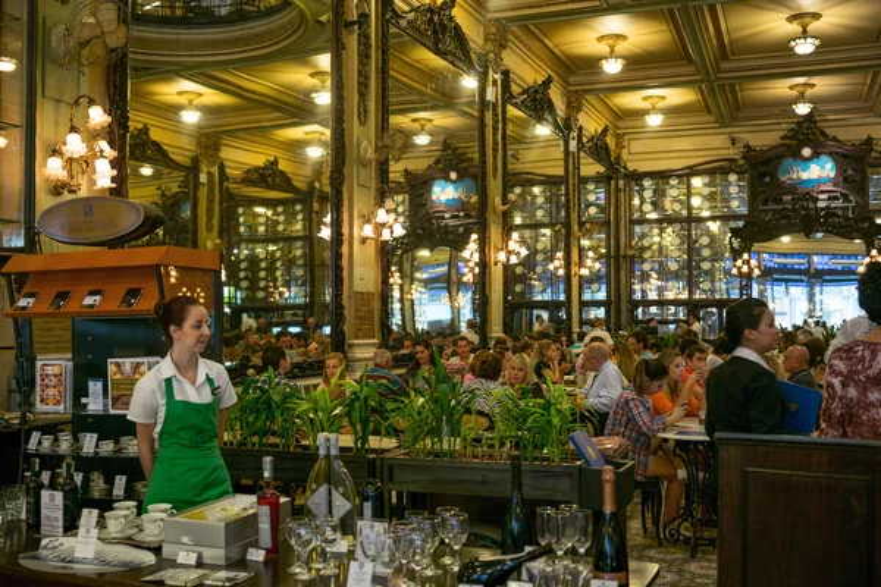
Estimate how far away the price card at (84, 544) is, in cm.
259.8
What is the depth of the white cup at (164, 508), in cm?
284.5
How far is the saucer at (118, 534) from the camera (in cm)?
281.2
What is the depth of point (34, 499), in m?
3.070
